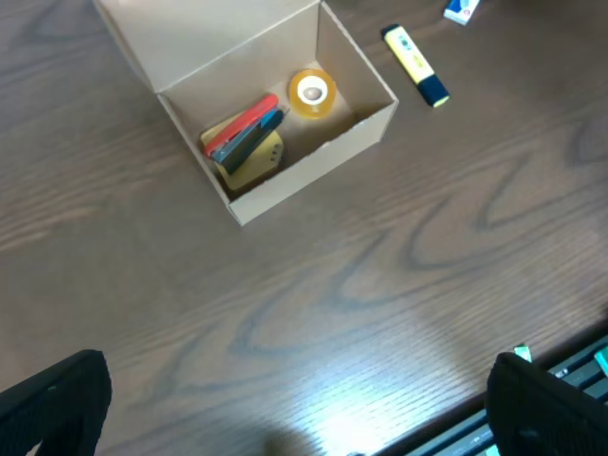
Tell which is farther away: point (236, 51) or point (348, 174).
point (348, 174)
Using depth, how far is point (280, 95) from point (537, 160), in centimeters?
approx. 31.5 cm
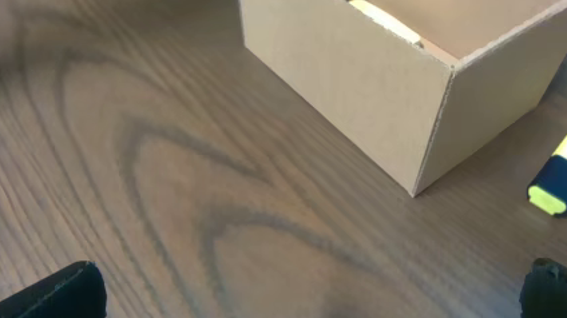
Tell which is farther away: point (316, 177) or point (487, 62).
point (316, 177)
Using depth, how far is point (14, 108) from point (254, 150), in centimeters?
approx. 18.3 cm
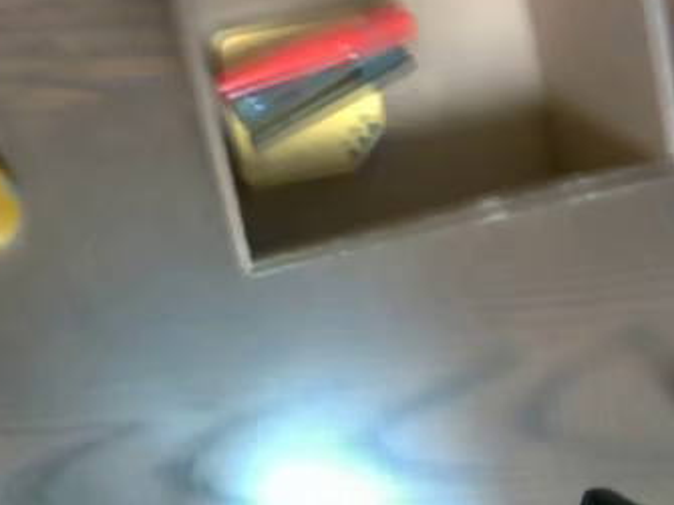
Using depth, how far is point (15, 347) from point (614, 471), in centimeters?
approx. 36.1 cm
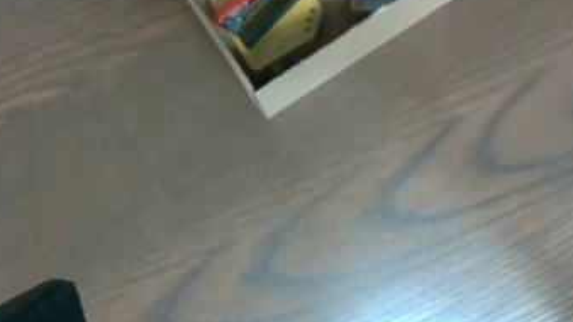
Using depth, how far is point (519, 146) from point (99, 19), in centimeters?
approx. 38.3 cm
